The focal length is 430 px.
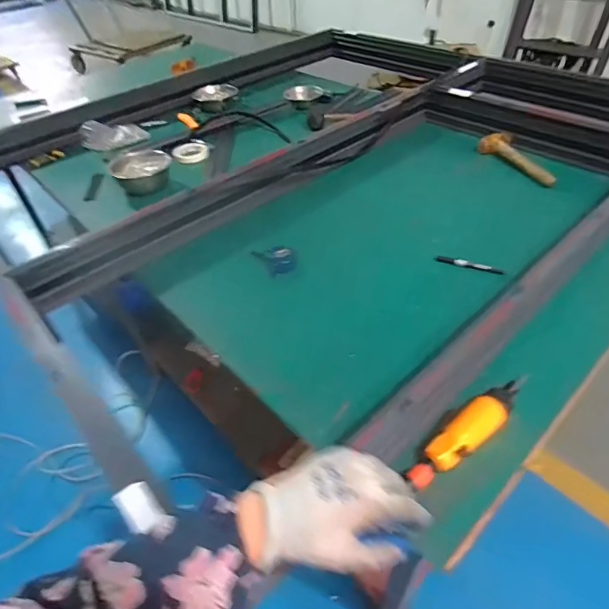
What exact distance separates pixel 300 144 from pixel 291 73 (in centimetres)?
95.5

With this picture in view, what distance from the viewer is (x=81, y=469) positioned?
1.616 m

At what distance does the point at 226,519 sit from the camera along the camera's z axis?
0.343 metres

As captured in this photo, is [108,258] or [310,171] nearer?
[108,258]

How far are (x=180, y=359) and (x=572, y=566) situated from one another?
4.579 ft

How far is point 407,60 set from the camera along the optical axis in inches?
71.48

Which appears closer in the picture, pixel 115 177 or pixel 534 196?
pixel 534 196

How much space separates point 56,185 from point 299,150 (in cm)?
82.0

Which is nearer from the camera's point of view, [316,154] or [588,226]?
[588,226]

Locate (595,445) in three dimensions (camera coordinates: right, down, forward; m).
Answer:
(1.323, 0.642, 1.953)

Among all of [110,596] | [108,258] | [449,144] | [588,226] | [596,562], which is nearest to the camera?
[110,596]

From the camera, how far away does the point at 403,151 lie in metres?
1.359

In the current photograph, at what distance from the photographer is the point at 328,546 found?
33.2 centimetres

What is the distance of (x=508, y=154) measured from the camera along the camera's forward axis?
1262mm

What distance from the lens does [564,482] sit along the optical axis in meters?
1.401

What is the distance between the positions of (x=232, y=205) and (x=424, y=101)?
817mm

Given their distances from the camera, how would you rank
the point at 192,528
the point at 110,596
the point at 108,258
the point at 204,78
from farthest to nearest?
1. the point at 204,78
2. the point at 108,258
3. the point at 192,528
4. the point at 110,596

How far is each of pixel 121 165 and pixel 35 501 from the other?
1281 millimetres

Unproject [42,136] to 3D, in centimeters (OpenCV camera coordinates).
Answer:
(-99.6, -63.8, 163.6)

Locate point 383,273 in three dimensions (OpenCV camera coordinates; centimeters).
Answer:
(17.4, -6.9, 94.0)

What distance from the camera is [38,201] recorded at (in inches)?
90.10

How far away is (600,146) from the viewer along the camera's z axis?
118.5 cm

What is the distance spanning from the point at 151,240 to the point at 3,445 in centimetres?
114.5
